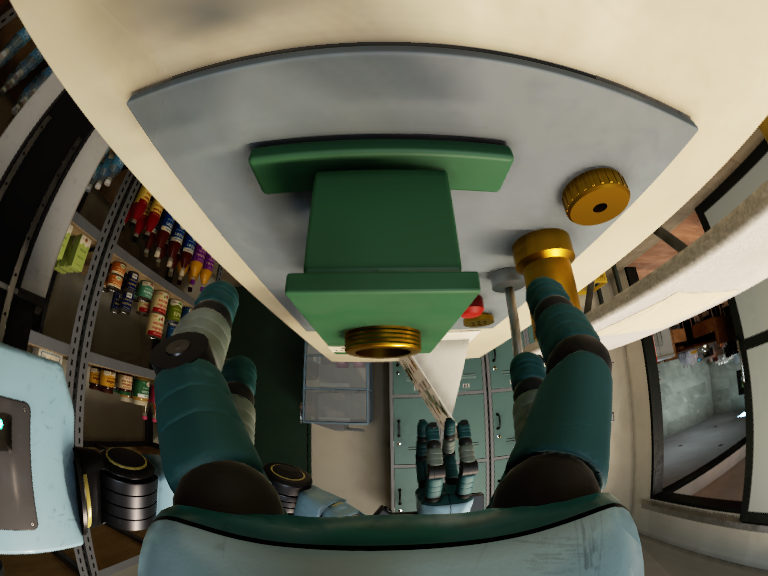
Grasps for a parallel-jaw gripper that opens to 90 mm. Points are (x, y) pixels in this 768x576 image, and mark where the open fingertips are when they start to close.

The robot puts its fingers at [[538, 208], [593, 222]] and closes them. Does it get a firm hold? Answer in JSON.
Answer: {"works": false, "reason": "slips"}

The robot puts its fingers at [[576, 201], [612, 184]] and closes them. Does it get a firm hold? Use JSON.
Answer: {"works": false, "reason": "too_narrow"}

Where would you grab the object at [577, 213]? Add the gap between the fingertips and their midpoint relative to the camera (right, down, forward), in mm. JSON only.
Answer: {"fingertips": [[553, 210], [635, 176]], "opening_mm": 82, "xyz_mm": [176, -79, 212]}

